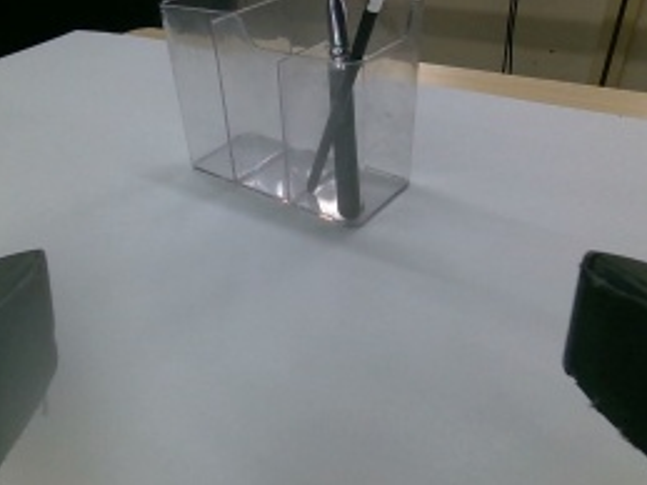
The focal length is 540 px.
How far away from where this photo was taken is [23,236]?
28.2 centimetres

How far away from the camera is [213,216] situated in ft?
0.957

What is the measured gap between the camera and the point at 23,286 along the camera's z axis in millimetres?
74

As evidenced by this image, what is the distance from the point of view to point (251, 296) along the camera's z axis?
0.783 feet

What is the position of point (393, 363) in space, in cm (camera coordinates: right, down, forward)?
(2.5, 4.5, 20.6)

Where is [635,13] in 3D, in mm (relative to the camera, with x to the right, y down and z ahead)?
(669, -495, 1248)

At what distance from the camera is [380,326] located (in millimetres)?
222

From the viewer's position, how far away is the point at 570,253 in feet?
0.838

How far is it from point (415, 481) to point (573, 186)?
196mm

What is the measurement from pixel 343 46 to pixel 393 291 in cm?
12.1

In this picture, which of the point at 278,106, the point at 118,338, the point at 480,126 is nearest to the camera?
the point at 118,338

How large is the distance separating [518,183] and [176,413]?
216 mm

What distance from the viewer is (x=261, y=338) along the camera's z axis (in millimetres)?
218

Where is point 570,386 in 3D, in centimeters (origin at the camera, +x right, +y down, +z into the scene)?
(8.4, 4.9, 19.7)

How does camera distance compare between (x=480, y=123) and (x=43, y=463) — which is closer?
(x=43, y=463)

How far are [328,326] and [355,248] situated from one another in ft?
0.175

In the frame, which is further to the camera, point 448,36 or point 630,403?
point 448,36

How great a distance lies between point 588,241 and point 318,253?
123mm

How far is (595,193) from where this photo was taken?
0.295 meters

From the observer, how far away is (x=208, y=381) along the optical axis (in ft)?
0.659

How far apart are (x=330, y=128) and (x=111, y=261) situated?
0.414 feet

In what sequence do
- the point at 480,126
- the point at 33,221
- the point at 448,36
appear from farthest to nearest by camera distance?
1. the point at 448,36
2. the point at 480,126
3. the point at 33,221

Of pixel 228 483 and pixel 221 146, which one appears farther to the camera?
pixel 221 146
